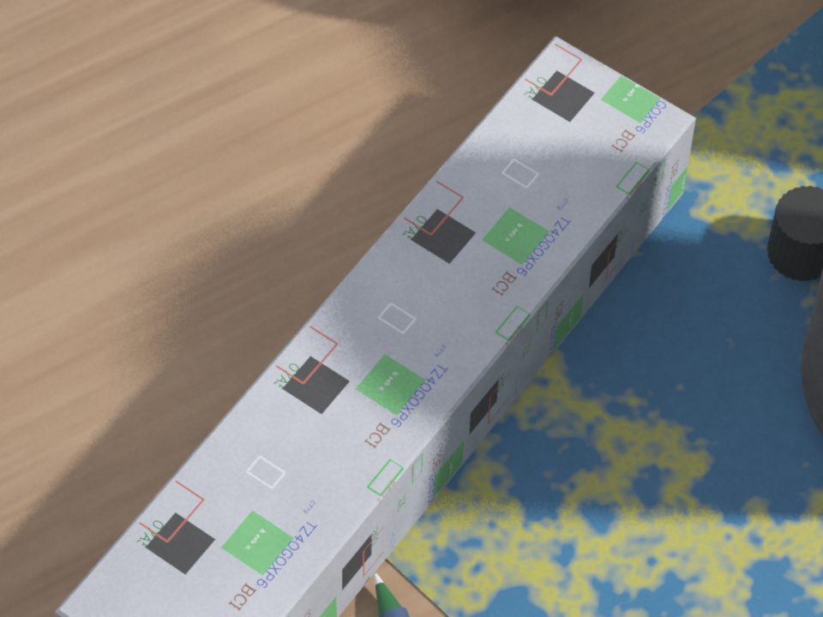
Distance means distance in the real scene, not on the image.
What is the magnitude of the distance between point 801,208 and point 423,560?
13.3cm

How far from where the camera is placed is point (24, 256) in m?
0.77

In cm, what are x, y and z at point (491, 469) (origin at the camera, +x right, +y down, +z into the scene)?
(2.0, 4.0, 73.5)

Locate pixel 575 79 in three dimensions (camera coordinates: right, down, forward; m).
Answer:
(0.041, -0.058, 0.752)

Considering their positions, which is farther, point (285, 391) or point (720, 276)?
point (720, 276)

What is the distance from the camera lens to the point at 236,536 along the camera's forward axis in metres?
0.68

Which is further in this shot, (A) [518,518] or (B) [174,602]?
(A) [518,518]

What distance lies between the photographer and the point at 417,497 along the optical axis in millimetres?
716

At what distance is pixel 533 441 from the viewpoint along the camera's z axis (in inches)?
29.09

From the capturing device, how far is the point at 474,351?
27.97 inches

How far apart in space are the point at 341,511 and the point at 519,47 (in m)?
0.17

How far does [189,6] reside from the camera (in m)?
0.81

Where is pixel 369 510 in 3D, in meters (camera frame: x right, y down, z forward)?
(-0.010, 0.047, 0.689)

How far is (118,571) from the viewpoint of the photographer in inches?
26.75

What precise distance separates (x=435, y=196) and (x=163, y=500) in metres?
0.10

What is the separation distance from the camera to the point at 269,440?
0.70 metres

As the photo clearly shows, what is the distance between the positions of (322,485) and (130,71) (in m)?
0.16

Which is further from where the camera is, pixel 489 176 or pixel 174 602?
pixel 489 176

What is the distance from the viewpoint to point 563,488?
2.403ft

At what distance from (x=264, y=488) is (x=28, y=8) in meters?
0.18

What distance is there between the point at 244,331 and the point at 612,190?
10.0cm
